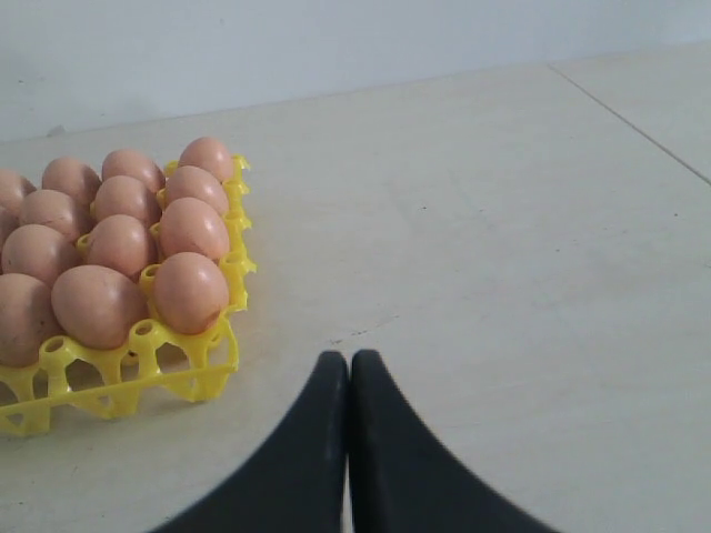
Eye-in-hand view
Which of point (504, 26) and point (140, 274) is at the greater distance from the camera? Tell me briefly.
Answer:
Looks like point (504, 26).
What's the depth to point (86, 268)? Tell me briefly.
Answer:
0.307 m from the camera.
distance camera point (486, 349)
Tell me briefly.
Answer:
Approximately 0.324 m.
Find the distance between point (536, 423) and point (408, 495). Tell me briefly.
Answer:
It comes to 0.239 m.
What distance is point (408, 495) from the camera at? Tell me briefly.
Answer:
About 0.067 m from the camera.
